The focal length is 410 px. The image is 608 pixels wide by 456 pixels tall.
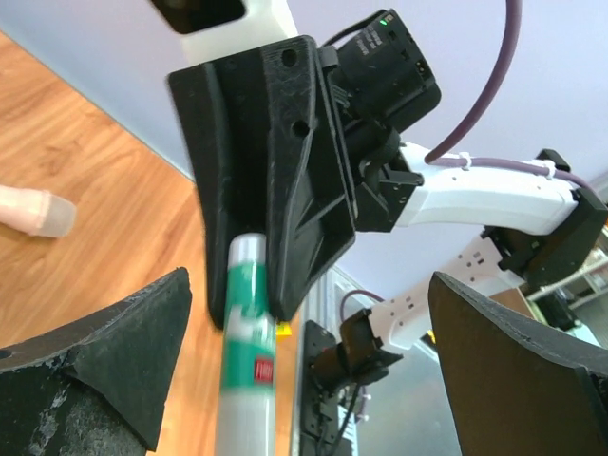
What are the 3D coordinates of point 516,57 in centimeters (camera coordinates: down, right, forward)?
(-26.9, 33.4, 63.6)

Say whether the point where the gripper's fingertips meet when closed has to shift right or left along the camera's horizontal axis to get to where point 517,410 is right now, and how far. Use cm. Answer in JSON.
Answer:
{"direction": "right", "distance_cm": 4.2}

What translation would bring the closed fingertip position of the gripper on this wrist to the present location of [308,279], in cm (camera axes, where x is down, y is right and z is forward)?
(0.3, -0.1, 2.6)

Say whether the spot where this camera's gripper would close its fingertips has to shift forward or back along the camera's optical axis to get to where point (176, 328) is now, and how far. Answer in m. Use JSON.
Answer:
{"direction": "back", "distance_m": 0.019}

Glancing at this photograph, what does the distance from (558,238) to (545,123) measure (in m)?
0.380

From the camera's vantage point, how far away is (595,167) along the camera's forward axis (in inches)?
29.03

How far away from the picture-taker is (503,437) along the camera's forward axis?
0.294 ft

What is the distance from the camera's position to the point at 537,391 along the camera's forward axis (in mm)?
77

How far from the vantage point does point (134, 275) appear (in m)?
0.506

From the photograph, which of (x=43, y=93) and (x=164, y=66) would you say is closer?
(x=43, y=93)

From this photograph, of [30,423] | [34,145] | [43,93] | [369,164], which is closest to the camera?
[30,423]

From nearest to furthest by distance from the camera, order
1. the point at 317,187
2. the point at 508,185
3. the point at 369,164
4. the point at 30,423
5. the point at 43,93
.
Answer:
the point at 30,423, the point at 317,187, the point at 369,164, the point at 508,185, the point at 43,93

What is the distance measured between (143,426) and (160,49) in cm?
68.4

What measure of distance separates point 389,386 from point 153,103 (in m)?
0.682

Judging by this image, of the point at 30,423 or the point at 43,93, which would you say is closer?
the point at 30,423

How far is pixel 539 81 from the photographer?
0.654m

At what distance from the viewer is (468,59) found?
0.643 m

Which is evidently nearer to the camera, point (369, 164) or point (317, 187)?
point (317, 187)

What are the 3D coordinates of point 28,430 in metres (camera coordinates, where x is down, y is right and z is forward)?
(0.031, -0.043, 0.064)

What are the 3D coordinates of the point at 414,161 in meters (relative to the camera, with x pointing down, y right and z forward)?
(-0.056, 0.094, 0.347)

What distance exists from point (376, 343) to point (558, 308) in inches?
162.55

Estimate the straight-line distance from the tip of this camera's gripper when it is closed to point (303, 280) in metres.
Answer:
0.022

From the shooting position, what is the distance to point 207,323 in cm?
54.5

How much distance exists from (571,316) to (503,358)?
4.667 m

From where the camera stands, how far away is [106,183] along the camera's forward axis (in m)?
0.562

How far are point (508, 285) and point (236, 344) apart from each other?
16.42 inches

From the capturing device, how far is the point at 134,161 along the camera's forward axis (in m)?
0.633
